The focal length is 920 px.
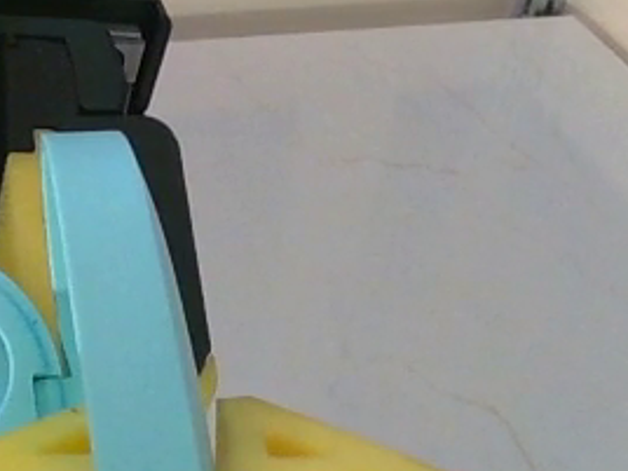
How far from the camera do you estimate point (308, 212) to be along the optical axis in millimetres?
640

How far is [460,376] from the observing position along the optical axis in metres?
0.555

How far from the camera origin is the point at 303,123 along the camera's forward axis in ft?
2.352

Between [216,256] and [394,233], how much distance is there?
0.123 meters

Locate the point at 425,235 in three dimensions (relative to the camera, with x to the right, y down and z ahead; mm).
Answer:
(72, -2, 640)

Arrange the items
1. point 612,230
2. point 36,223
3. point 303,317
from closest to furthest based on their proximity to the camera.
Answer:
1. point 36,223
2. point 303,317
3. point 612,230

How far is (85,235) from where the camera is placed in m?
0.080

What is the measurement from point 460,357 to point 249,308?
0.125 meters

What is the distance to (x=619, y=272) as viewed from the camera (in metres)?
0.640

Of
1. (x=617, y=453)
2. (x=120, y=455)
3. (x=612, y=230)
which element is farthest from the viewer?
(x=612, y=230)

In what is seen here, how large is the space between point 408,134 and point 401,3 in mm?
237

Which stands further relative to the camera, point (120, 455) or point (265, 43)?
point (265, 43)

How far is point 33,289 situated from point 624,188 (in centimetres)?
64.9

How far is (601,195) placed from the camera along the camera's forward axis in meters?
0.700

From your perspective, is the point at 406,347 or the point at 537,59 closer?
the point at 406,347

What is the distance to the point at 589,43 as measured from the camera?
2.840 feet

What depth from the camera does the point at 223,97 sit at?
2.384ft

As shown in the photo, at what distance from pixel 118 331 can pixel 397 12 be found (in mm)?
876

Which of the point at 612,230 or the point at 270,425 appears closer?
the point at 270,425

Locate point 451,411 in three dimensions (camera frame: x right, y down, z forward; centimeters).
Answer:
(7.2, 9.4, 53.6)

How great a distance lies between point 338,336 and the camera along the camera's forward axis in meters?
0.563

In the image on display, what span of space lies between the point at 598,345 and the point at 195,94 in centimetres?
34.0

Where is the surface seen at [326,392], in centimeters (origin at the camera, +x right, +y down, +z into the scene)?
(0.5, 8.5, 53.1)
